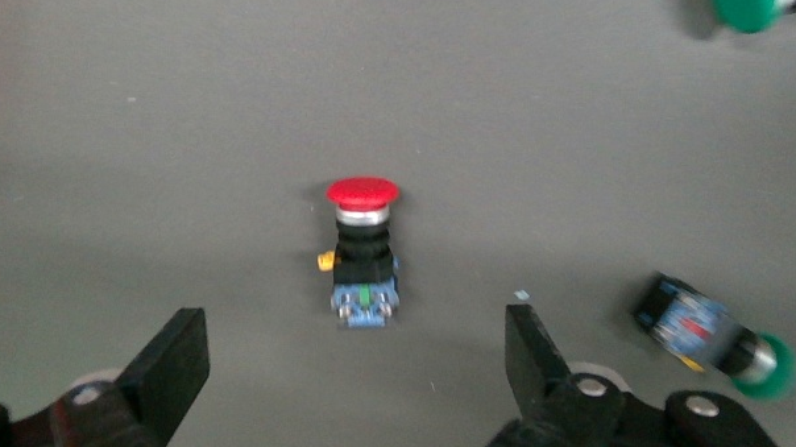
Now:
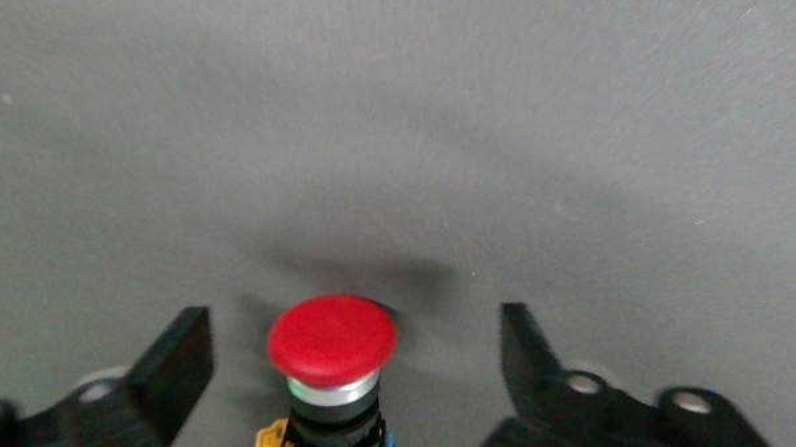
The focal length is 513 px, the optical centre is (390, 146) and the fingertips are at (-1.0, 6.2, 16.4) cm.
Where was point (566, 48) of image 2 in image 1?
[440, 13]
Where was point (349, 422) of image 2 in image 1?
[375, 237]
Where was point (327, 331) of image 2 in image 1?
[358, 186]
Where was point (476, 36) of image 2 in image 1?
[391, 16]
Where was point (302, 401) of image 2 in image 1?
[347, 225]
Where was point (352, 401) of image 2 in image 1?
[376, 224]
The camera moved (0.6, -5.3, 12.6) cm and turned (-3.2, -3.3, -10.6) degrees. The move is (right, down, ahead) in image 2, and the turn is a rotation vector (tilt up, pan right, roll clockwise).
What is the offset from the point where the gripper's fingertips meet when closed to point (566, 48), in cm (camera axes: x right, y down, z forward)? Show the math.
Same point in image 1: (440, 13)
Lens distortion: small
Corrected for the turn = (440, 13) rotated by (3.2, 3.3, 10.6) degrees = (498, -5)
Disparity in x = 498 − 566 = -68 px
Pixels from centre = 498 − 390 = 108 px
Depth = (focal length × move right − pixels from centre × move ahead) / disparity = (513 × 0.6 − 108 × 12.6) / (-68) = (307.8 − 1360.8) / (-68) = -1053 / (-68) = 15.5 cm
Right of the camera = (x − centre x) × depth / focal length = (566 − 390) × 15.5 / 513 = 5.3 cm
Down from the camera = (y − centre y) × depth / focal length = (48 − 146) × 15.5 / 513 = -3.0 cm
Offset = (right, down, depth) − fingertips = (5.3, -3.0, 15.5) − (-1.0, 6.2, 16.4) = (6.3, -9.2, -0.9) cm
Is that point where the fingertips would close? no
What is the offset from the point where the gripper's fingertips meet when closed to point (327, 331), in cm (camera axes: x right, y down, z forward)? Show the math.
Same point in image 1: (358, 186)
Lens distortion: small
Corrected for the turn = (358, 186) rotated by (3.2, 3.3, 10.6) degrees = (383, 154)
Disparity in y = 154 − 331 = -177 px
Pixels from centre = 154 − 146 = 8 px
Depth = (focal length × move down − pixels from centre × move ahead) / disparity = (513 × (-5.3) − 8 × 12.6) / (-177) = (-2718.9 − 100.8) / (-177) = -2819.7 / (-177) = 15.9 cm
Right of the camera = (x − centre x) × depth / focal length = (327 − 390) × 15.9 / 513 = -2.0 cm
Down from the camera = (y − centre y) × depth / focal length = (331 − 146) × 15.9 / 513 = 5.7 cm
Offset = (right, down, depth) − fingertips = (-2.0, 5.7, 15.9) − (-1.0, 6.2, 16.4) = (-1.0, -0.5, -0.5) cm
Is that point where the fingertips would close? yes
